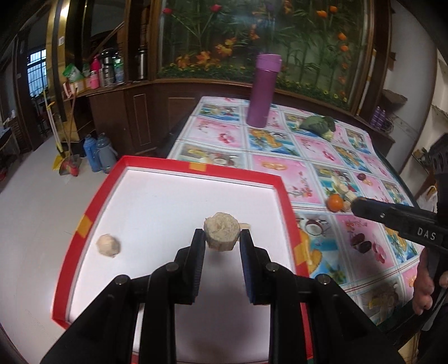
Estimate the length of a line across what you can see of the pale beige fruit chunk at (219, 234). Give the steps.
True size ≈ 2.8 cm
Edges: (215, 250), (226, 213)
Apparent size = √((226 - 215)² + (250 - 213)²) = 39 px
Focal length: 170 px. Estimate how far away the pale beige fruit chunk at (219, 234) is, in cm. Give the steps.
Depth = focal length · true size / apparent size = 170 · 2.8 / 39 = 12.2 cm
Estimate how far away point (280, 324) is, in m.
0.044
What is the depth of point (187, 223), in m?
0.210
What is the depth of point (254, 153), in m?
0.367
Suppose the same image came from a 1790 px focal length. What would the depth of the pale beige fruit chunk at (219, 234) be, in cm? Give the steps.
Depth = focal length · true size / apparent size = 1790 · 2.8 / 39 = 128.5 cm
